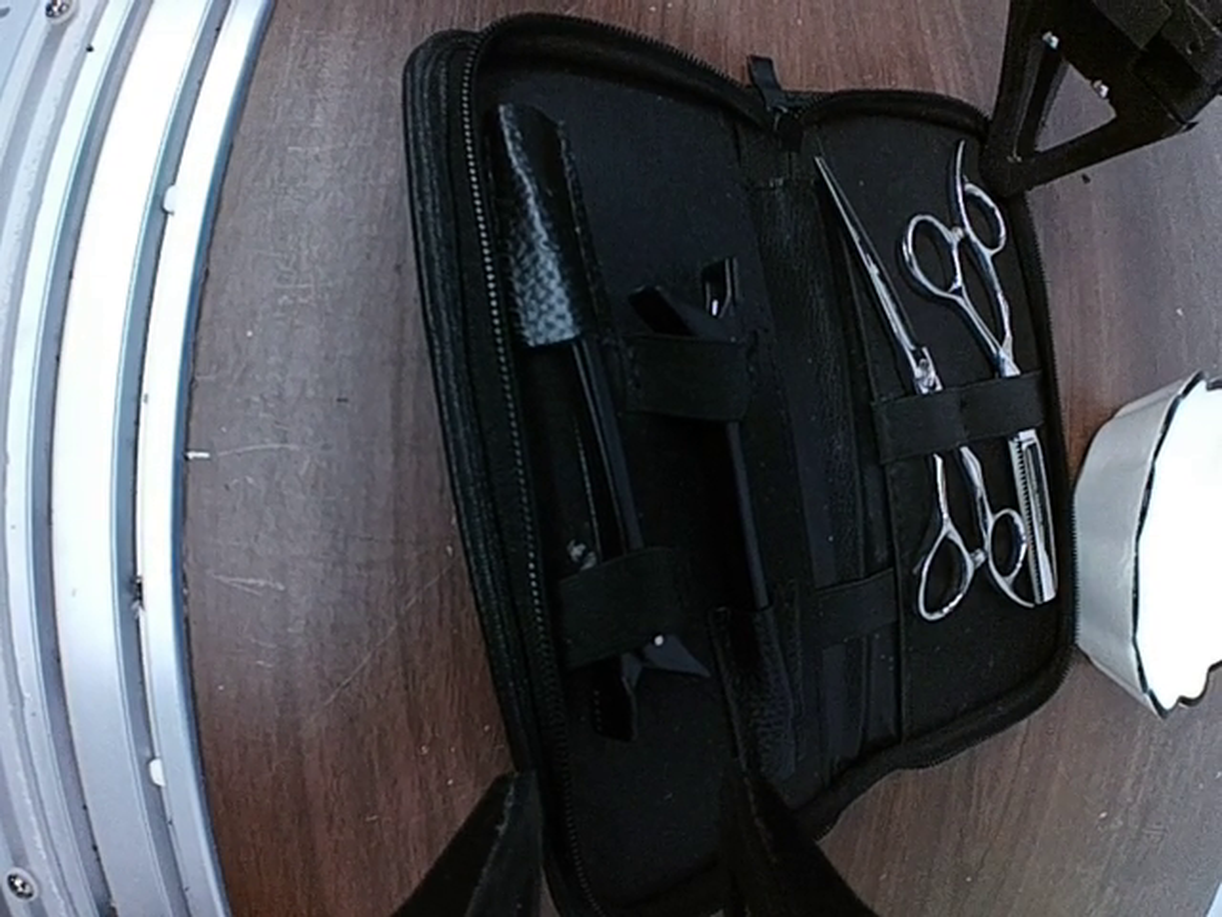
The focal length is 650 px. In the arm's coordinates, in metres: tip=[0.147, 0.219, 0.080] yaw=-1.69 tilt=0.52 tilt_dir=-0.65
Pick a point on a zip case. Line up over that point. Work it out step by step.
Zip case: pixel (722, 425)
Where the gripper would land: (566, 697)
Gap right in the picture ~ 0.038 m
Gap up in the picture ~ 0.063 m
Picture right, in the arm's axes = (cos(yaw), sin(yaw)) = (cos(-1.69), sin(-1.69)) = (-0.119, -0.993)
Picture up, in the arm's axes = (-sin(yaw), cos(yaw)) = (0.993, -0.119)
Move = gap right * picture right + gap up * picture up = 0.038 * (-0.119, -0.993) + 0.063 * (0.993, -0.119) = (0.058, -0.045) m
New position = tip + move = (0.147, 0.219) + (0.058, -0.045) = (0.205, 0.174) m
Length of the move = sqrt(0.058**2 + (-0.045)**2) = 0.073 m
Lined up before the move (within 0.02 m)? 0.073 >= 0.02, so no
